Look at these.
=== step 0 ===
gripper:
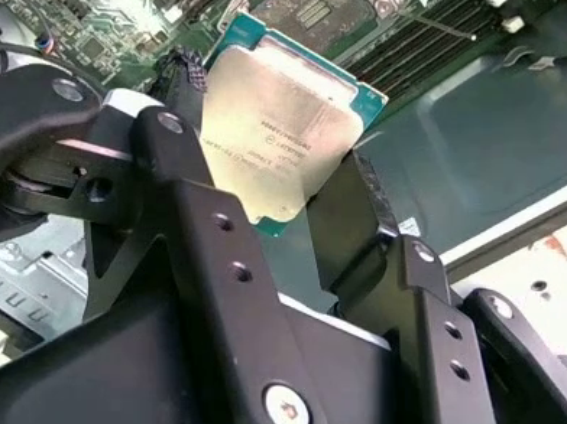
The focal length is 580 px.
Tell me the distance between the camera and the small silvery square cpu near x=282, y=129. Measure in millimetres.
149 millimeters
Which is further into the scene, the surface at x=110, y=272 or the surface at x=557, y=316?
the surface at x=557, y=316
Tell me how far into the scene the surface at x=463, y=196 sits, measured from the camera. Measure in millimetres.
302 millimeters
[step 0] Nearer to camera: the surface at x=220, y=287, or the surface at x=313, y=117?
the surface at x=220, y=287
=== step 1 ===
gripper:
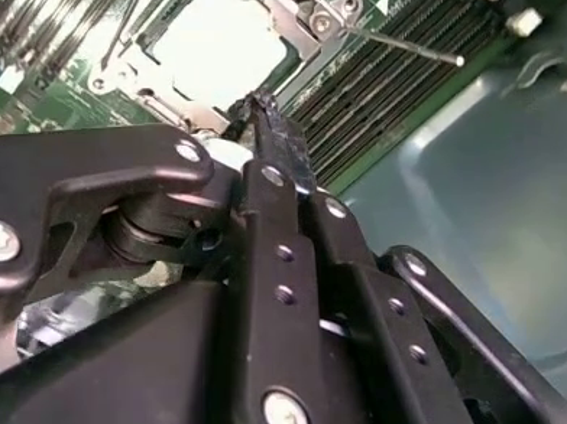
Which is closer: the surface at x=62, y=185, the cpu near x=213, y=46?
the surface at x=62, y=185
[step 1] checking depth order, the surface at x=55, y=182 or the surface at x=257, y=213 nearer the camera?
the surface at x=55, y=182
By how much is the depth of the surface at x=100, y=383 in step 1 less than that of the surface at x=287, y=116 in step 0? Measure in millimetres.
81 millimeters
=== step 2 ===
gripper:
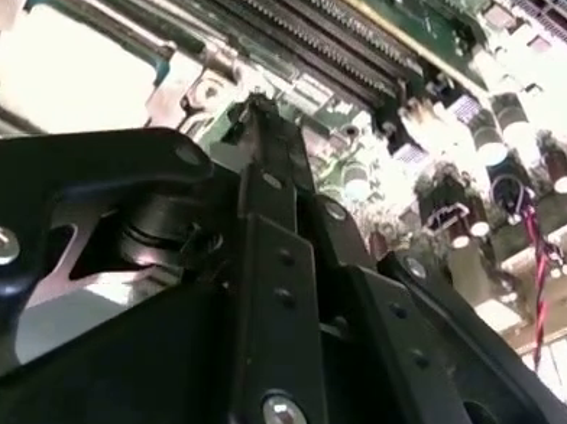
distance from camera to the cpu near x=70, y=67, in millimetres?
158 millimeters
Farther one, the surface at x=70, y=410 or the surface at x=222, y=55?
the surface at x=222, y=55
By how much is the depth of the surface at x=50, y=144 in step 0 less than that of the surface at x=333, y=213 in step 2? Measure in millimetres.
34 millimeters
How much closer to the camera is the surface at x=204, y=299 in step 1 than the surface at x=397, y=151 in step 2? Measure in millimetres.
73 millimeters
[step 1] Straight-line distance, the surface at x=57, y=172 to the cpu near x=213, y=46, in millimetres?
150 millimeters
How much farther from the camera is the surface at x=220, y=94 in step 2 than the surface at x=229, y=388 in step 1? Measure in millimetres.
100 millimeters
